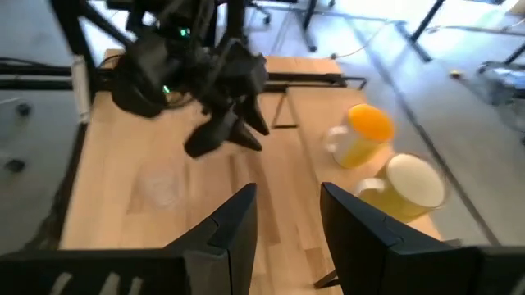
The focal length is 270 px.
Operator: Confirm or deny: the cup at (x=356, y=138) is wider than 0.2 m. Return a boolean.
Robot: false
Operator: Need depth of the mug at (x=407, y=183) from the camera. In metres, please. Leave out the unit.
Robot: 0.371
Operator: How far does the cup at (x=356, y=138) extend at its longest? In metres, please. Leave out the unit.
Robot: 0.123
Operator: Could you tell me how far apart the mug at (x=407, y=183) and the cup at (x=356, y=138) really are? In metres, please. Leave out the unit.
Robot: 0.107
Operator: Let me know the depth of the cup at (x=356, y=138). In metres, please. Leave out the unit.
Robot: 0.440
